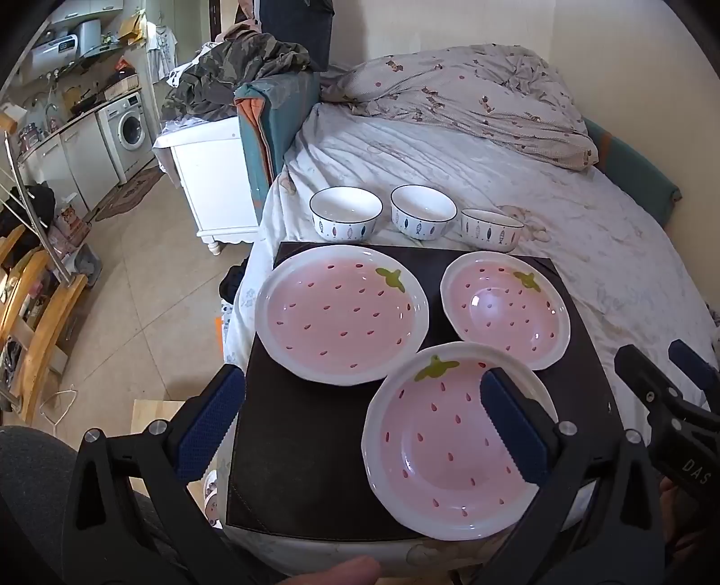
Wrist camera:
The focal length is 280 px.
The white cabinet at (212,176) sits 75.9 cm from the camera.
Looking through the camera, the dark mat at (315,441) is about 23.5 cm away.
distance from the surface at (563,359) to the surface at (301,326) is roughly 35.4 cm
Of the surface at (563,359) and the rumpled quilt at (473,99), nearest the camera position is the surface at (563,359).
